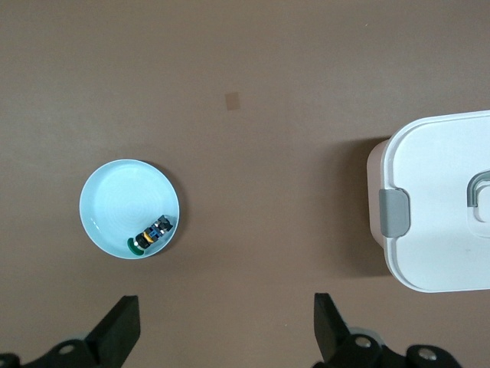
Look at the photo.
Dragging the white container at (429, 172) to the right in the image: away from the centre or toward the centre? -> away from the centre
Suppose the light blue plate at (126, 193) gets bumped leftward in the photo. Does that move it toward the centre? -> no
